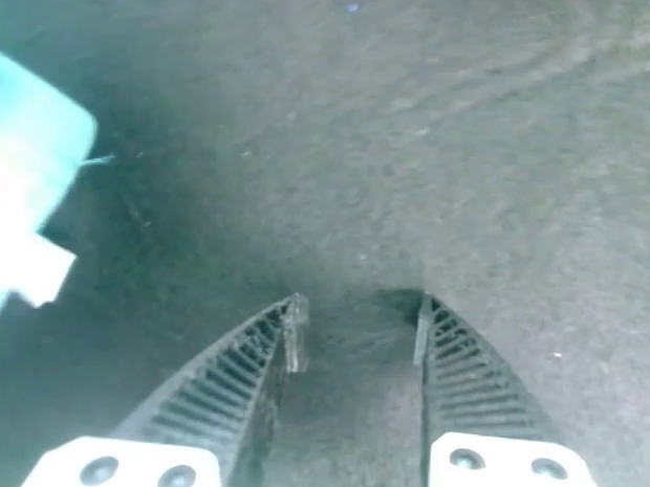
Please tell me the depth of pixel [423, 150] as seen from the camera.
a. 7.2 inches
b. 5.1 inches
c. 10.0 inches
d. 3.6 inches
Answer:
b.
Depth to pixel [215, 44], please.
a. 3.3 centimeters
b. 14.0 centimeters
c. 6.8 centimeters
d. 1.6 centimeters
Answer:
b.
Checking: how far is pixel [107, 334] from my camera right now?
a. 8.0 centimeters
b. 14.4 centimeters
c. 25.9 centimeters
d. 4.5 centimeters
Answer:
b.
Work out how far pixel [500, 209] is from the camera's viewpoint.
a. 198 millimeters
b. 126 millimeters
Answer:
b.
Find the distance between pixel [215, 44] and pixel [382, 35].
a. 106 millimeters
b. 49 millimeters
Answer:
b.
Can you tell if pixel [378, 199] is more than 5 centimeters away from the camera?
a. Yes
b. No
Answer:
a.
